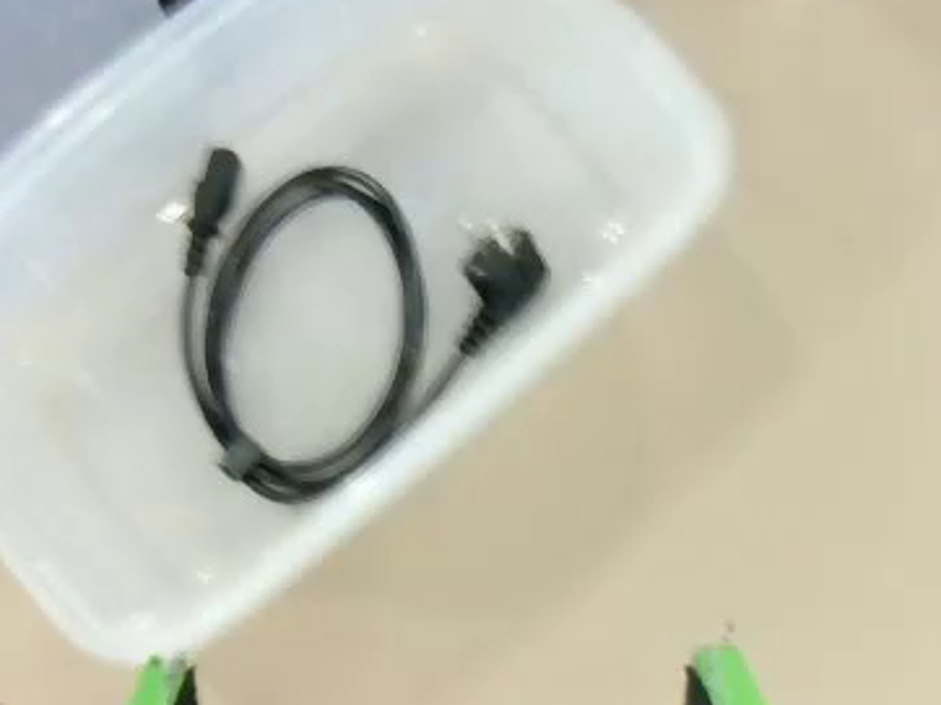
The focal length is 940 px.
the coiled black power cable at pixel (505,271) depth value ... 0.42 meters
